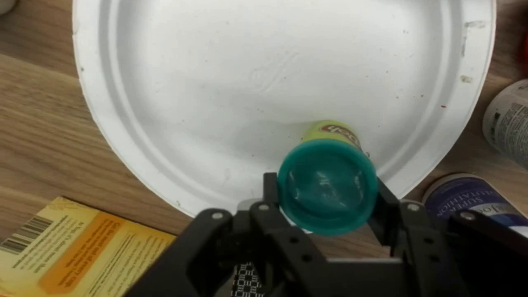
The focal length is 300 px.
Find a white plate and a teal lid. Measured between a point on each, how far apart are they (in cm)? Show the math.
White plate: at (213, 74), depth ≈ 18.5 cm
Teal lid: at (327, 178), depth ≈ 15.0 cm
Gap across the image ≈ 8.7 cm
Depth gap = 18.5 - 15.0 = 3.5 cm
Distance = √(gap across the image² + depth gap²) = √(8.7² + 3.5²) = 9.4 cm
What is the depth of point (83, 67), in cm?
17.0
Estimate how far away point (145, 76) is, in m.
0.185
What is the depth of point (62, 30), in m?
0.181
